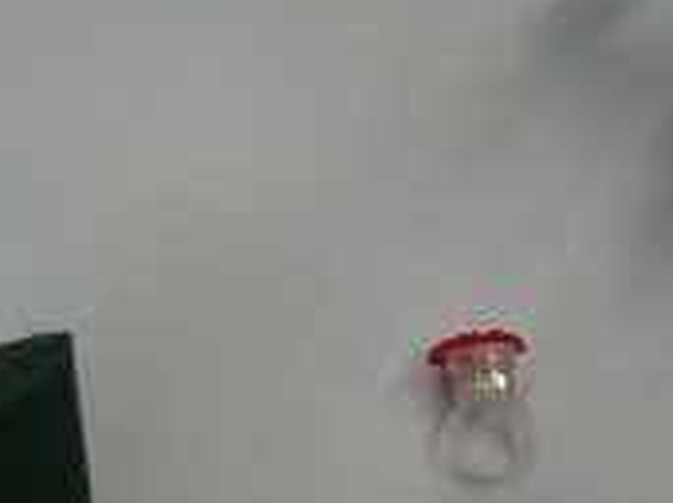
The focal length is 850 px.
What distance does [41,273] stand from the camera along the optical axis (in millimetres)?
211

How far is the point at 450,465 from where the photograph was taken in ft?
0.621

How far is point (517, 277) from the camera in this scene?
0.759 ft

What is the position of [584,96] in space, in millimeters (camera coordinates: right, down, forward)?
(87, -54, 293)

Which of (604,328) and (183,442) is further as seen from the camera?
(604,328)

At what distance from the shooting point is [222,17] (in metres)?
0.291

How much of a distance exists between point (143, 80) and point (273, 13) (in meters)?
0.058

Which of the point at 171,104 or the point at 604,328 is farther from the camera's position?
the point at 171,104

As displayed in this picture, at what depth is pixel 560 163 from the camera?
10.51 inches

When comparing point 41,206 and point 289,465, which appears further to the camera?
point 41,206

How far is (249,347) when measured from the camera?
0.204m

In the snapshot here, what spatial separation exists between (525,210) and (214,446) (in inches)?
4.63

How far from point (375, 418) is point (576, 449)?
0.160 ft

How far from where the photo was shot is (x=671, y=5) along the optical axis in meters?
0.344

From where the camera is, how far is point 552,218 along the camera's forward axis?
24.9cm

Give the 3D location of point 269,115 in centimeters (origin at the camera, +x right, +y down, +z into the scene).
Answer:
(-1.9, -4.0, 26.1)

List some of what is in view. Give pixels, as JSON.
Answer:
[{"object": "ring", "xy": [482, 402]}]

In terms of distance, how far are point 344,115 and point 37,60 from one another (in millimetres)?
91
